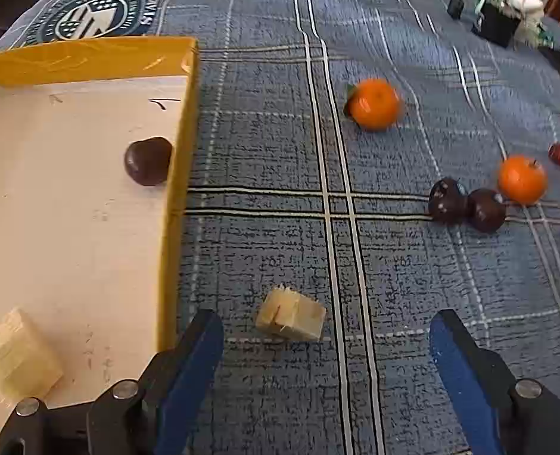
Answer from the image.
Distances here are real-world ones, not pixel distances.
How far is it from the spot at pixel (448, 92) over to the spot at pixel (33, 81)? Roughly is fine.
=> It comes to 36 cm.
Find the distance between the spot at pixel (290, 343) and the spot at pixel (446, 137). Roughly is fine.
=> The distance is about 20 cm.
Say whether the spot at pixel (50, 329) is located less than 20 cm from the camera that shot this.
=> Yes
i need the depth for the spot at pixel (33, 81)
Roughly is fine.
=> Approximately 23 cm.
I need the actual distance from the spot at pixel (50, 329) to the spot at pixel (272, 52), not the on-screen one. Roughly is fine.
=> Somewhere around 27 cm.
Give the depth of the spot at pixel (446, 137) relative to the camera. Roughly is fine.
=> It's 26 cm away.
